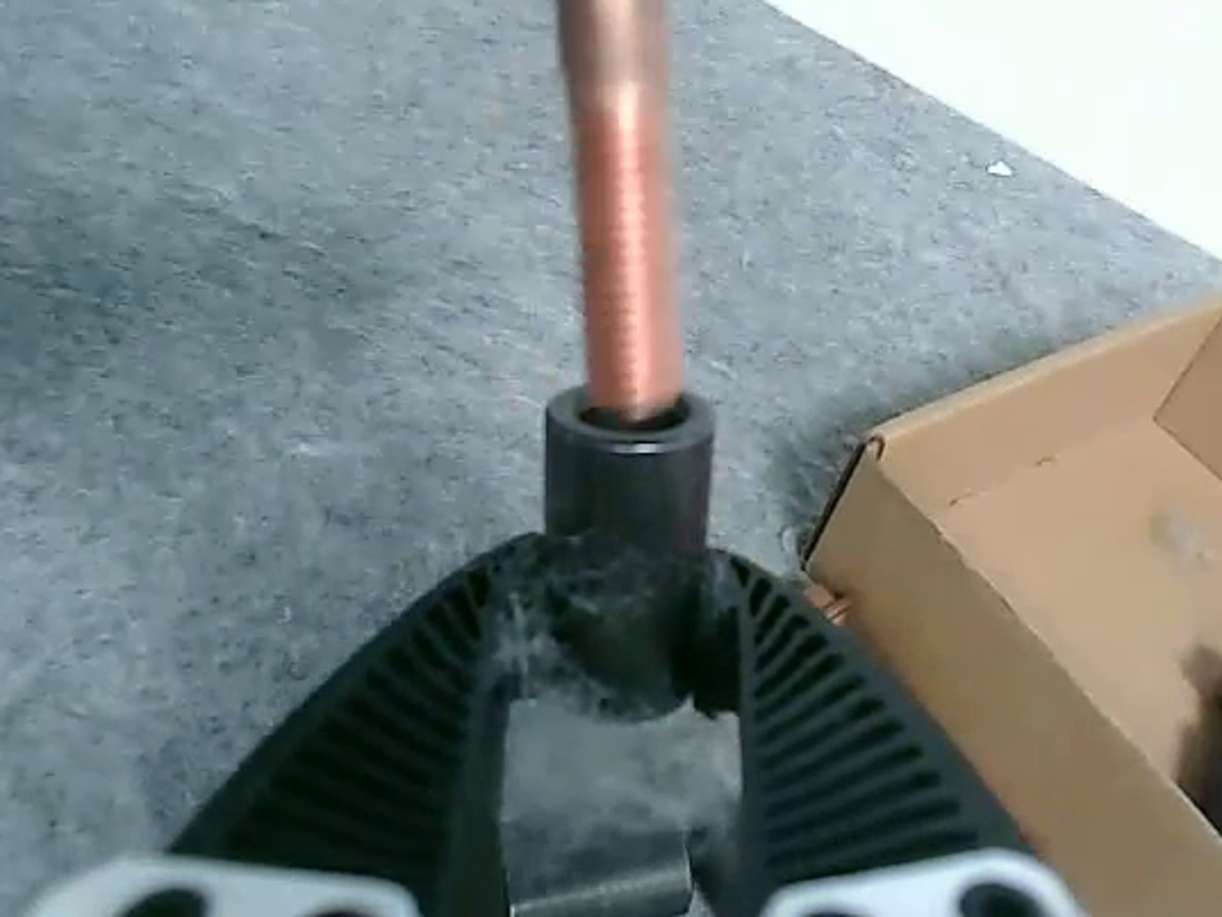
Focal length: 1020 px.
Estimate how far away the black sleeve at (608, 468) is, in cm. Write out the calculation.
Actual size: about 1.7 cm
Edges: (544, 464), (710, 476)
Apparent size = sqrt((710 - 544)^2 + (476 - 464)^2) = 166 px
Distance from the camera = focal length * actual size / apparent size = 1020 * 1.7 / 166 = 10.4 cm
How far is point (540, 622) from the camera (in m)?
0.108
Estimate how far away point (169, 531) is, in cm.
23.0
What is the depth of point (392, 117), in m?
0.367
